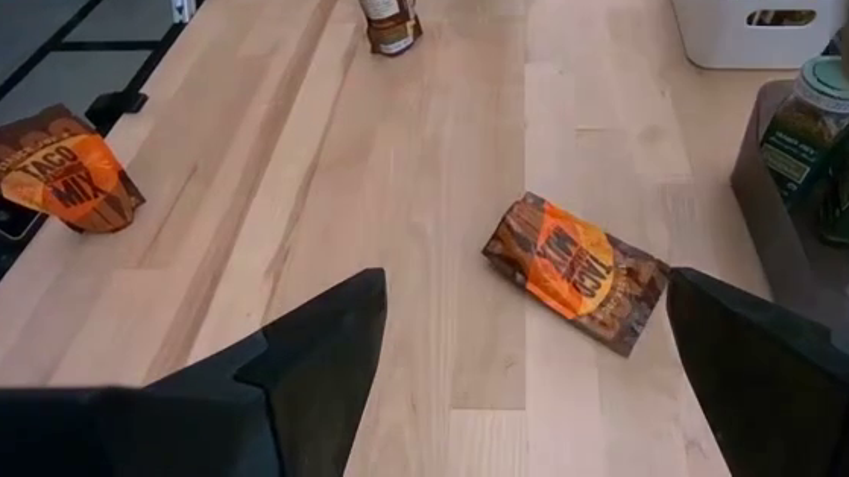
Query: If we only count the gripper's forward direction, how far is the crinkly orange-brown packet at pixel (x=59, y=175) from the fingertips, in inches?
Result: Around 9.9in to go.
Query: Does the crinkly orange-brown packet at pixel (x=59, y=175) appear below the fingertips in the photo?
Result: No.
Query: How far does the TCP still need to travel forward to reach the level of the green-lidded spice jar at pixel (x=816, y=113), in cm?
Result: Looks like 22.1cm.
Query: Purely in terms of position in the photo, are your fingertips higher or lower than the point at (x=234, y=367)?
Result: In the photo, the fingertips appear higher than the point at (x=234, y=367).
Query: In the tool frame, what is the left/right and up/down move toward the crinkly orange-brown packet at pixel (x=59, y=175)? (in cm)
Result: The alignment correction needed for the crinkly orange-brown packet at pixel (x=59, y=175) in the gripper frame is 32.4cm to the left and 4.9cm down.
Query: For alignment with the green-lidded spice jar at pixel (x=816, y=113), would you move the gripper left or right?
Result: It's right for the green-lidded spice jar at pixel (x=816, y=113).
